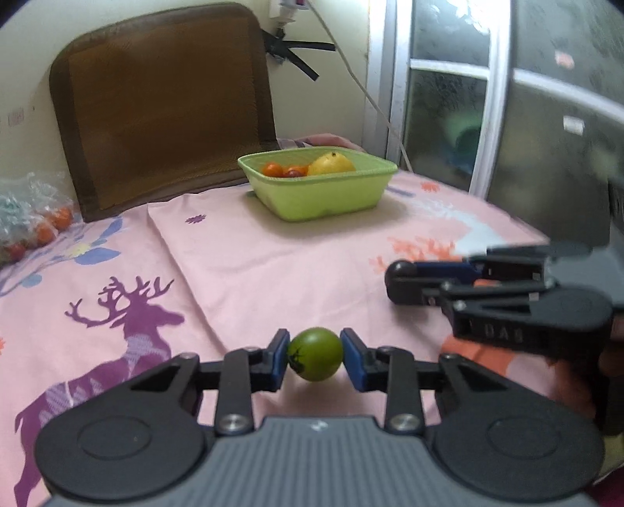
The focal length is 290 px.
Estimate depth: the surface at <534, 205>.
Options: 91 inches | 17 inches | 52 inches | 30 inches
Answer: 17 inches
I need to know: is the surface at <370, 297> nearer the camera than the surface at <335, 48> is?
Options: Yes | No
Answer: Yes
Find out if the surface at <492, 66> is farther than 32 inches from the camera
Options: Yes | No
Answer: No
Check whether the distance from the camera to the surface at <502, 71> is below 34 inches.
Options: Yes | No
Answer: Yes
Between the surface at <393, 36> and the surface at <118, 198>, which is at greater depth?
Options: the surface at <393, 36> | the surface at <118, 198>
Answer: the surface at <393, 36>
